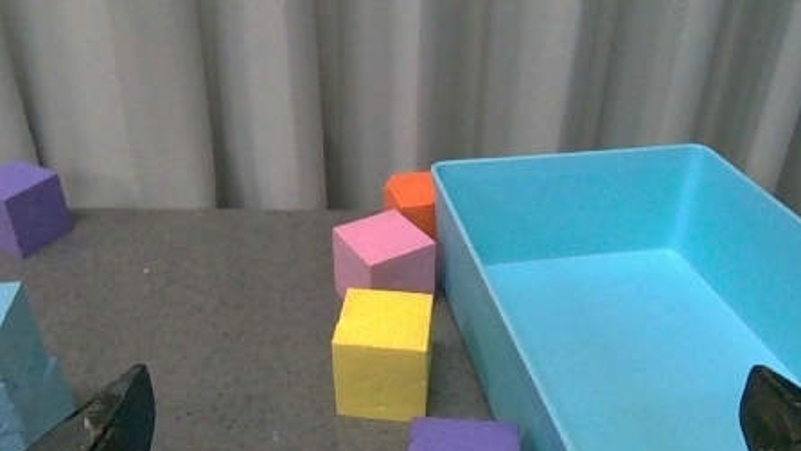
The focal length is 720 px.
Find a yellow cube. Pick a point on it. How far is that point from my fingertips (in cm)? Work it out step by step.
Where the fingertips would meet: pixel (430, 385), depth ≈ 10.0 cm
Yellow cube: pixel (383, 324), depth ≈ 43.9 cm
Forward = object depth - fingertip depth = 43.9 - 10.0 = 33.9 cm
Right of the fingertips ≈ -0.2 cm
Down from the fingertips ≈ 3.9 cm
Distance = √(forward² + right² + down²) = √(33.9² + (-0.2)² + 3.9²) = 34.1 cm
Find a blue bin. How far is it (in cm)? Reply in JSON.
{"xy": [622, 282], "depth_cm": 58.5}
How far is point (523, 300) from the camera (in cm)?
56.7
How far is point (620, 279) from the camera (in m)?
0.59
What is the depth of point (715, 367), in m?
0.49
